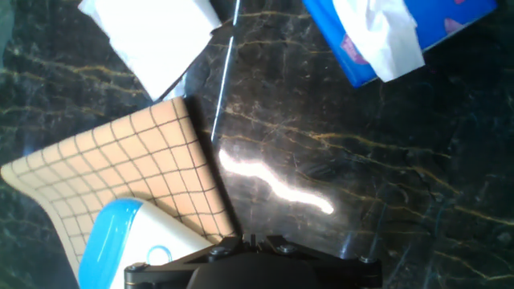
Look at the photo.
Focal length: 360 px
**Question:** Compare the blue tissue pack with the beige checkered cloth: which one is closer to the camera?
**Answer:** The blue tissue pack

